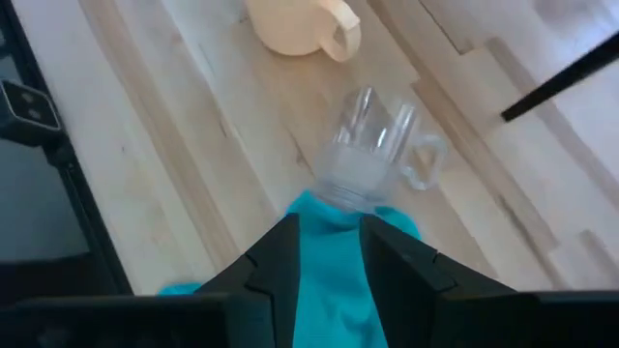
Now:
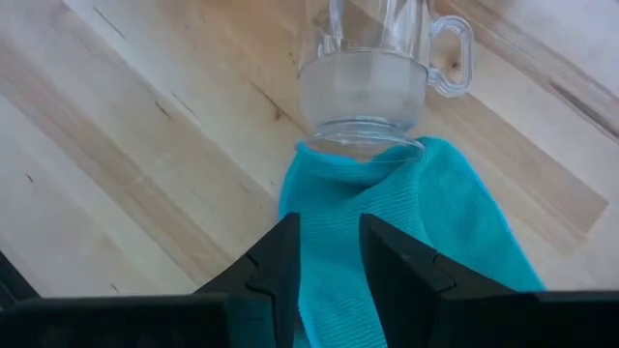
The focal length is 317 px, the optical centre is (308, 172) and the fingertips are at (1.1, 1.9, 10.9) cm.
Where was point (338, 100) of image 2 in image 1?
[337, 172]
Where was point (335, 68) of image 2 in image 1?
[339, 152]
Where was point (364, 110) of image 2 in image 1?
[351, 184]
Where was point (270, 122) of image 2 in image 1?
[293, 163]
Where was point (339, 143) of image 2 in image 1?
[330, 200]
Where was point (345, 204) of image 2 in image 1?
[324, 237]
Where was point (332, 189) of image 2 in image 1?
[319, 225]
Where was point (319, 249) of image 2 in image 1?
[306, 267]
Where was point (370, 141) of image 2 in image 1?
[349, 204]
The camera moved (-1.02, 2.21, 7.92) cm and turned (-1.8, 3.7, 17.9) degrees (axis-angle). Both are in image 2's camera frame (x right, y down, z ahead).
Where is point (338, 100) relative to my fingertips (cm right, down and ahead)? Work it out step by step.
In image 1: (337, 172)
Lens distortion: small
With the camera's turn undone = (337, 172) rotated by (1.8, -3.7, -17.9) degrees = (314, 156)
Disparity in y = 156 - 100 = 56 px
Pixels from centre = 156 - 172 = -16 px
Depth = (focal length × move down - pixels from centre × move ahead) / disparity = (317 × 2.21 - (-16) × 7.92) / 56 = (700.57 - (-126.72)) / 56 = 827.29 / 56 = 14.8 cm
Right of the camera = (x - centre x) × depth / focal length = (338 - 308) × 14.8 / 317 = 1.4 cm
Down from the camera = (y - centre y) × depth / focal length = (100 - 172) × 14.8 / 317 = -3.4 cm
Offset = (right, down, depth) - fingertips = (1.4, -3.4, 14.8) - (1.1, 1.9, 10.9) = (0.3, -5.3, 3.9) cm
Between the fingers? no
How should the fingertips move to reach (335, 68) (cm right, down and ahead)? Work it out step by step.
In image 1: (339, 152)
Lens distortion: small
With the camera's turn undone = (339, 152) rotated by (1.8, -3.7, -17.9) degrees = (310, 137)
Disparity in y = 137 - 68 = 69 px
Pixels from centre = 137 - 172 = -35 px
Depth = (focal length × move down - pixels from centre × move ahead) / disparity = (317 × 2.21 - (-35) × 7.92) / 69 = (700.57 - (-277.2)) / 69 = 977.77 / 69 = 14.2 cm
Right of the camera = (x - centre x) × depth / focal length = (335 - 308) × 14.2 / 317 = 1.2 cm
Down from the camera = (y - centre y) × depth / focal length = (68 - 172) × 14.2 / 317 = -4.7 cm
Offset = (right, down, depth) - fingertips = (1.2, -4.7, 14.2) - (1.1, 1.9, 10.9) = (0.1, -6.6, 3.3) cm
Between the fingers? no
